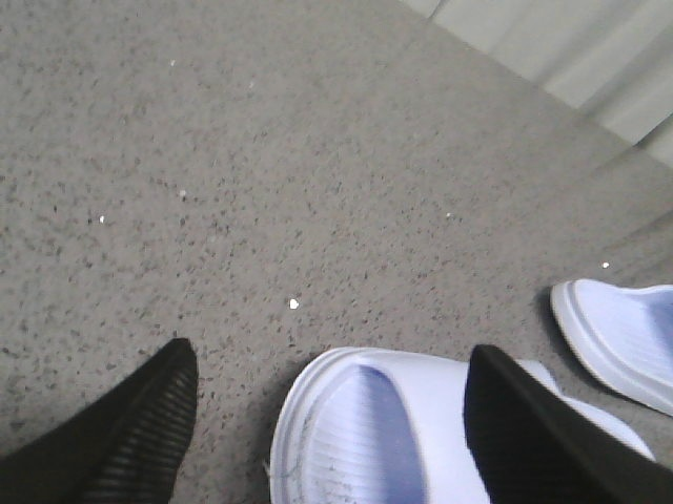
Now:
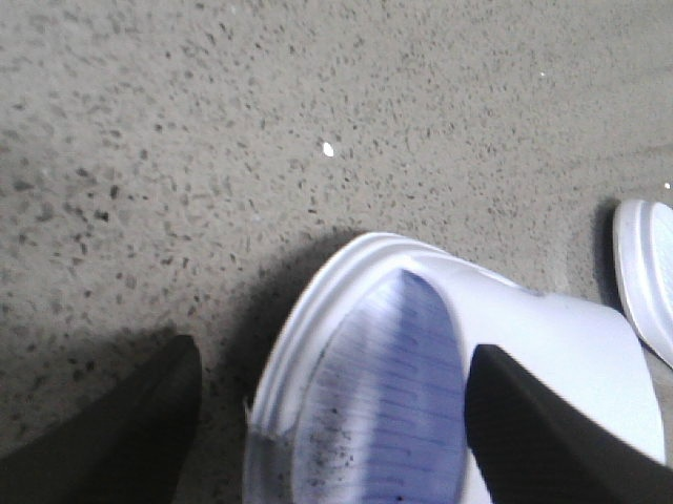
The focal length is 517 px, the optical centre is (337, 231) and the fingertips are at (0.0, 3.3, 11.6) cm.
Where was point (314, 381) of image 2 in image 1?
[308, 445]
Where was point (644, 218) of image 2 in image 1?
[571, 294]
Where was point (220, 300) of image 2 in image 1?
[240, 416]
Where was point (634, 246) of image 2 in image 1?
[571, 316]
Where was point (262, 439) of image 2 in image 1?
[279, 481]
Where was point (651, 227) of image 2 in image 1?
[578, 299]
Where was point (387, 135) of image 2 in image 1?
[335, 285]
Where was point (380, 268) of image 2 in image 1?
[338, 366]
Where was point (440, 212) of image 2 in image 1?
[392, 327]
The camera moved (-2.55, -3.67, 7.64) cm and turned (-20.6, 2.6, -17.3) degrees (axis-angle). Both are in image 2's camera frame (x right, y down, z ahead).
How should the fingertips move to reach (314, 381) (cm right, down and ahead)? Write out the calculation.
In image 1: (308, 445)
Lens distortion: small
Corrected for the turn = (308, 445) rotated by (20.6, -2.6, 17.3) degrees = (256, 231)
Disparity in y = 231 - 381 = -150 px
Pixels from centre = 231 - 231 = 0 px
Depth = (focal length * move down - pixels from centre * move ahead) / disparity = (517 * (-3.67) - 0 * 7.64) / (-150) = (-1897.39 - 0) / (-150) = -1897.39 / (-150) = 12.6 cm
Right of the camera = (x - centre x) * depth / focal length = (314 - 337) * 12.6 / 517 = -0.6 cm
Down from the camera = (y - centre y) * depth / focal length = (381 - 231) * 12.6 / 517 = 3.7 cm
Offset = (right, down, depth) - fingertips = (-0.6, 3.7, 12.6) - (0.0, 3.3, 11.6) = (-0.6, 0.4, 1.0) cm
If I closed now, would that point be between the fingertips? maybe
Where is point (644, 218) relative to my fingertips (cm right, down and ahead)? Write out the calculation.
In image 1: (571, 294)
Lens distortion: small
Corrected for the turn = (571, 294) rotated by (20.6, -2.6, 17.3) degrees = (542, 172)
Disparity in x = 542 - 644 = -102 px
Pixels from centre = 542 - 337 = 205 px
Depth = (focal length * move right - pixels from centre * move ahead) / disparity = (517 * (-2.55) - 205 * 7.64) / (-102) = (-1318.35 - 1566.2) / (-102) = -2884.55 / (-102) = 28.3 cm
Right of the camera: about 16.6 cm
Down from the camera: about -0.7 cm
Offset = (right, down, depth) - fingertips = (16.6, -0.7, 28.3) - (0.0, 3.3, 11.6) = (16.6, -4.0, 16.7) cm
If I closed now, would that point be between the fingertips? no
